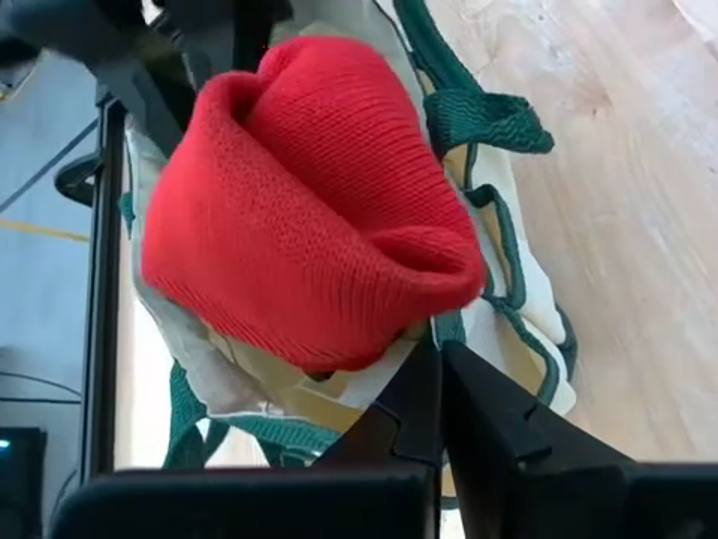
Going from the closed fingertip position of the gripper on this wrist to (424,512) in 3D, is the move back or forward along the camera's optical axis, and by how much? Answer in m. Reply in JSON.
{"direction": "back", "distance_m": 0.072}

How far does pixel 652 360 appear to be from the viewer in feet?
0.663

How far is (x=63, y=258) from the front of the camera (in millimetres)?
2605

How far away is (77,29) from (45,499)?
249.1 centimetres

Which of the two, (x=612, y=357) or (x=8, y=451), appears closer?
(x=612, y=357)

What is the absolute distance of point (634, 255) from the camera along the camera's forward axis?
0.218m

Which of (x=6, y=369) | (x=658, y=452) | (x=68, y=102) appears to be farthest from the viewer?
(x=68, y=102)

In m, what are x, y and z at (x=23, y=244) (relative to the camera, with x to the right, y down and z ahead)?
(-1.980, -0.145, 2.968)

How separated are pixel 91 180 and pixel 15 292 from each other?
2.801 metres

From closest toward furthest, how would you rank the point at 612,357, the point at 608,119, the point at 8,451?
the point at 612,357 < the point at 608,119 < the point at 8,451

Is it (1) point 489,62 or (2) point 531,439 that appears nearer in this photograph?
(2) point 531,439

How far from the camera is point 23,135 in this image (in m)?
3.521

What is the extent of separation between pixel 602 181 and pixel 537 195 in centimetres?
3.3

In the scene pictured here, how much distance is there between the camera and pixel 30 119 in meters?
3.540

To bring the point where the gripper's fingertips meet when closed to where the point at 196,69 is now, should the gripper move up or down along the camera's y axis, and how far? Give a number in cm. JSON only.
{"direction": "up", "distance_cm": 8.5}

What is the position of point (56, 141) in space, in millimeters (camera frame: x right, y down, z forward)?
(-1898, -803, 3149)

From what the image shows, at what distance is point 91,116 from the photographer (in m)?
2.934

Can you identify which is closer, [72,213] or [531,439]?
[531,439]

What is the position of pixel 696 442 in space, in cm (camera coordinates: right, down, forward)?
(13.6, 7.0, 18.5)

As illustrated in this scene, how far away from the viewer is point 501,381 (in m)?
0.081

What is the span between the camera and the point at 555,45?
275 millimetres

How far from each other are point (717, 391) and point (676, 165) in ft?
0.341

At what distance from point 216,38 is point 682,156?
0.682 ft

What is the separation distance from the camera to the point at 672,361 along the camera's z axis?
0.649 ft

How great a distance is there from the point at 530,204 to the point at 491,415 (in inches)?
8.23

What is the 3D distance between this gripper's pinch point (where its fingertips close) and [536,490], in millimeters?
58

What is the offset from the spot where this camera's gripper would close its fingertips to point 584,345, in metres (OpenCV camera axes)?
(0.089, 0.015, 0.112)
